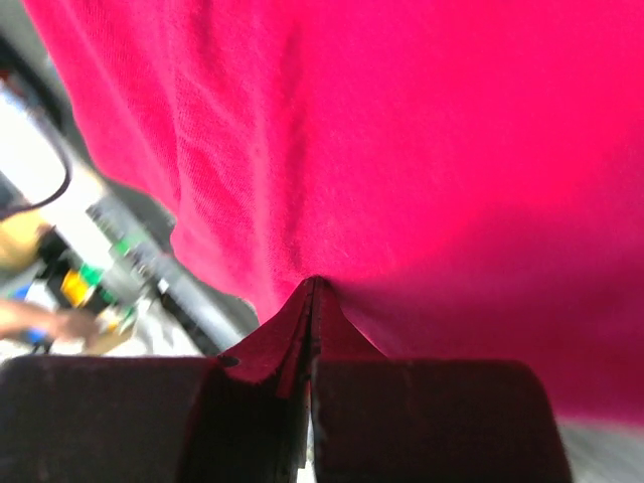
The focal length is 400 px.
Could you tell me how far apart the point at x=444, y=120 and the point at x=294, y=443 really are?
around 64 mm
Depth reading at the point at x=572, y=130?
around 59 mm
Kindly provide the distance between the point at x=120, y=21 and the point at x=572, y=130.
around 144 mm
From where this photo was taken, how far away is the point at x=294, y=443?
around 70 mm
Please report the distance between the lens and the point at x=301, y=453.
around 79 mm
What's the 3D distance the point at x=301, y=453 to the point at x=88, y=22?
around 159 mm
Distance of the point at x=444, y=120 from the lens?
around 73 mm
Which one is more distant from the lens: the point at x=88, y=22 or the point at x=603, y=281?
the point at x=88, y=22
